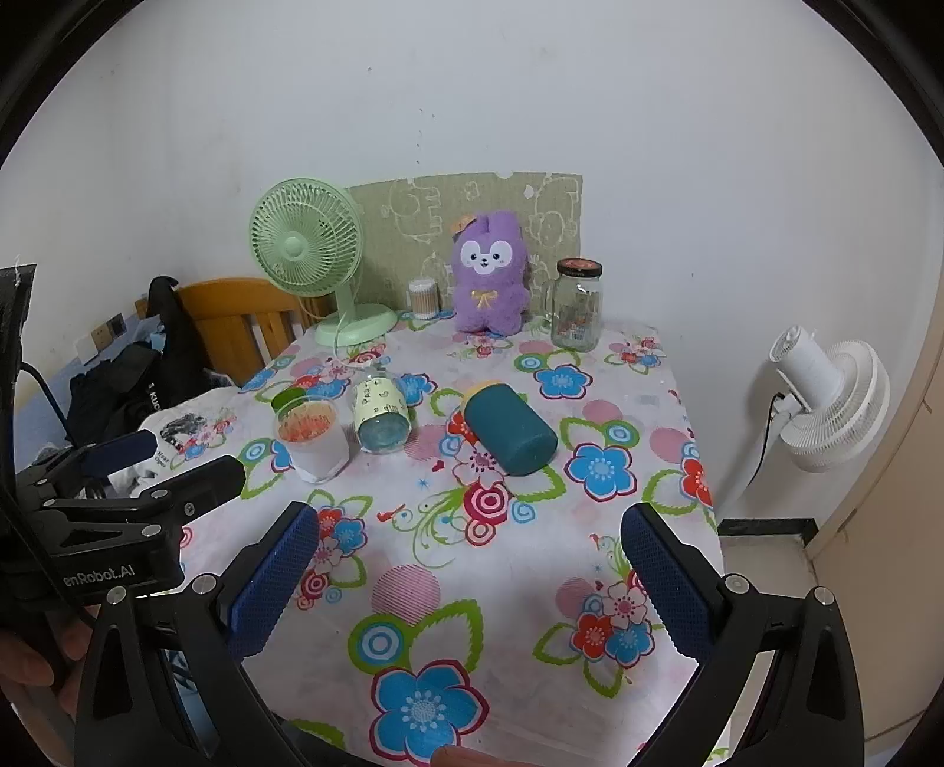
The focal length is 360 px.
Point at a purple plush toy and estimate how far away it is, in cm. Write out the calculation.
Location: (489, 254)
Edge pixels: (454, 275), (523, 272)
Size in the image = sqrt((523 - 454)^2 + (275 - 272)^2) = 69 px
Real size: about 12.0 cm
Depth = focal length * real size / size in the image = 360 * 12.0 / 69 = 62.6 cm
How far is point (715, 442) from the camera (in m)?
0.758
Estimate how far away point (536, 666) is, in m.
0.213
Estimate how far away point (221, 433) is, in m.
0.458
